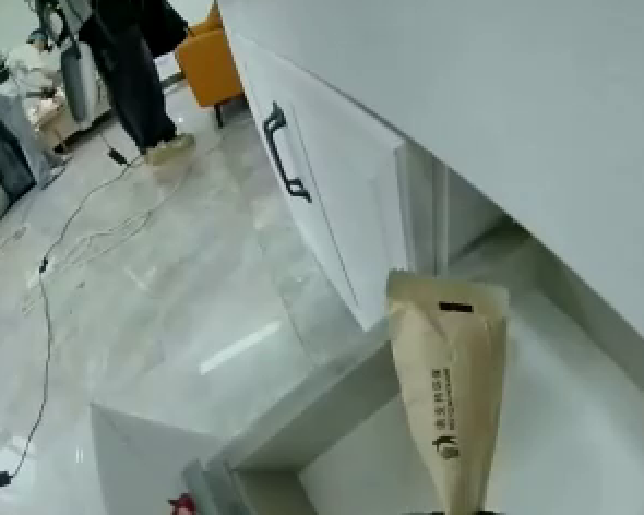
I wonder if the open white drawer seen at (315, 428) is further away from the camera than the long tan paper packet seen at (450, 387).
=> yes
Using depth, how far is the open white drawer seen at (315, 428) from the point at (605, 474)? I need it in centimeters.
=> About 15.9 centimeters apart.
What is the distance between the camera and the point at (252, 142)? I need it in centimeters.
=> 187.2 centimeters or so.
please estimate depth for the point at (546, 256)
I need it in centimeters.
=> Roughly 15.7 centimeters.
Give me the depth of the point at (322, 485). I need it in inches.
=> I'd say 6.7 inches.
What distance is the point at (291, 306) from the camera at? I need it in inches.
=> Estimated at 38.5 inches.
